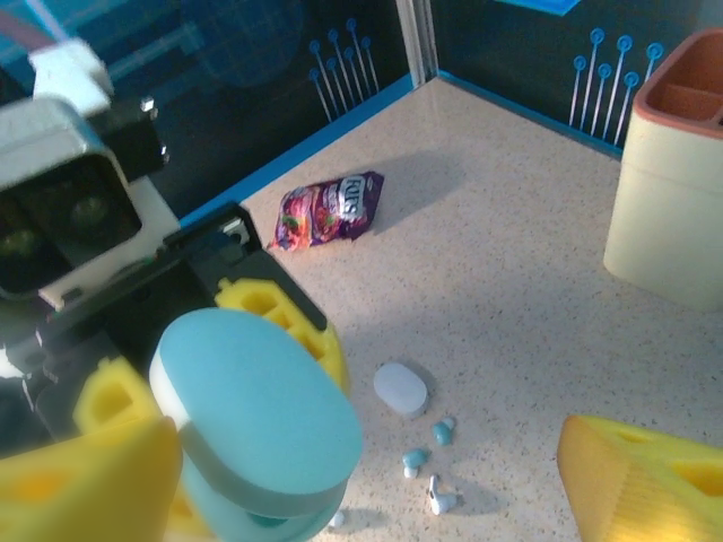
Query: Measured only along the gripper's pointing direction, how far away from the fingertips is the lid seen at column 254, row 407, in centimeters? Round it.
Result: 1 centimeter.
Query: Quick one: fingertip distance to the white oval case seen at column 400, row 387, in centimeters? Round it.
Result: 35 centimeters.
